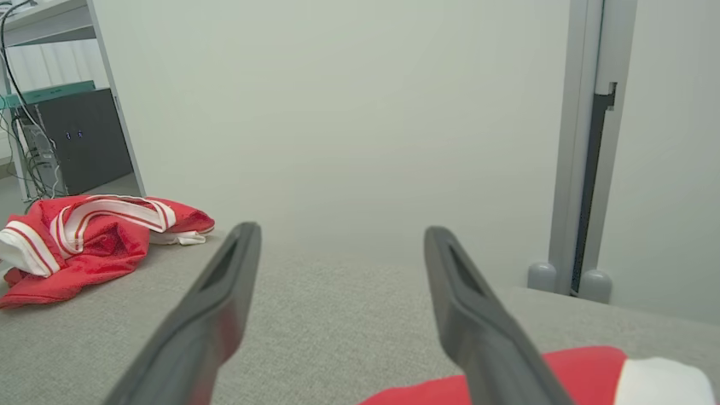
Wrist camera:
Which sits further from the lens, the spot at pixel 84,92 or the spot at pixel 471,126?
The spot at pixel 84,92.
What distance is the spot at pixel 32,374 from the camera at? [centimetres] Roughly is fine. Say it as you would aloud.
Twenty-nine centimetres.
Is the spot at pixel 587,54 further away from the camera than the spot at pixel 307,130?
No.
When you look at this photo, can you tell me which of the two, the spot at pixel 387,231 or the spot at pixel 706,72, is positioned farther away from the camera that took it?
The spot at pixel 387,231.
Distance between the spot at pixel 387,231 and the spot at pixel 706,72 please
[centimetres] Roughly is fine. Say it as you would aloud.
Forty-seven centimetres.
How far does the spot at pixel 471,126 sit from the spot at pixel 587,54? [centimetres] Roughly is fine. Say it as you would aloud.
Sixteen centimetres.
